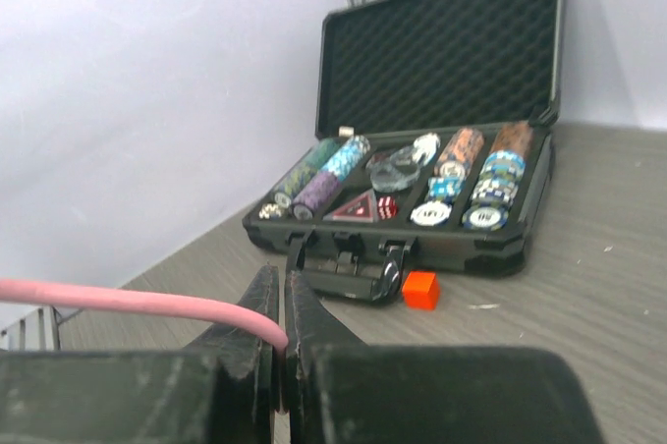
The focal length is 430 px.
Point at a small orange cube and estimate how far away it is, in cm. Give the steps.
Location: (420, 290)
Edges: (402, 290), (439, 290)
Size in pixels = 439 - 402 = 37 px
True size: about 3.5 cm
Distance from the camera = focal length * true size / size in pixels = 430 * 3.5 / 37 = 40.7 cm
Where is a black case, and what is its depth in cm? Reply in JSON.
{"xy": [440, 56], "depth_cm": 57.6}
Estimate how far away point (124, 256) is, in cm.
71.4
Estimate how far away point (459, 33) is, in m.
0.558
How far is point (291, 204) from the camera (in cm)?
52.2
